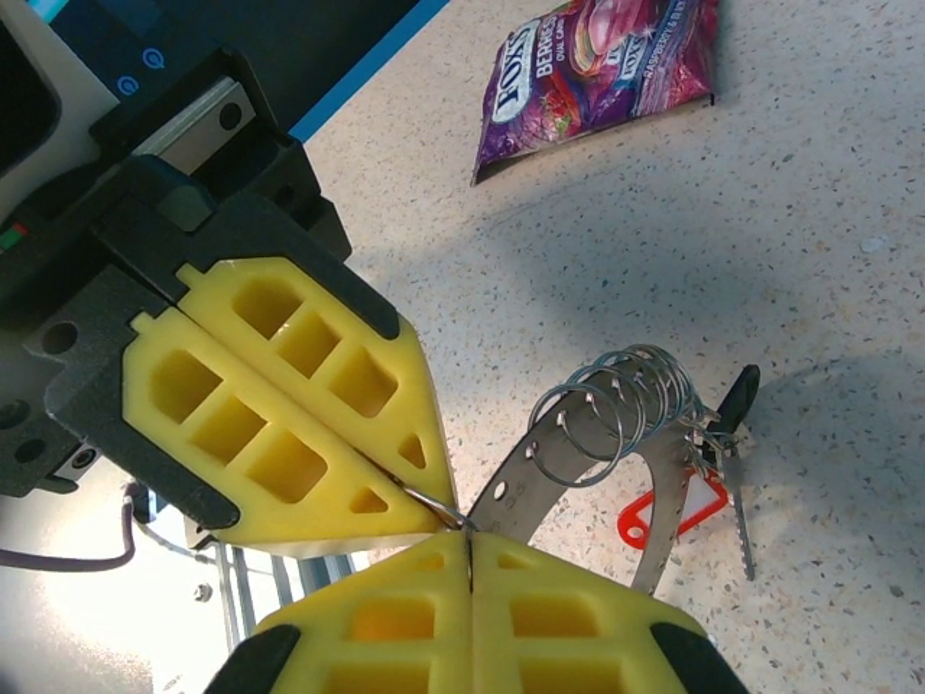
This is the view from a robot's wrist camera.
end effector aim correction toward the purple foil snack packet: right by 0.074 meters, up by 0.077 meters
forward reach from the jaw tips to the purple foil snack packet: 0.309 meters
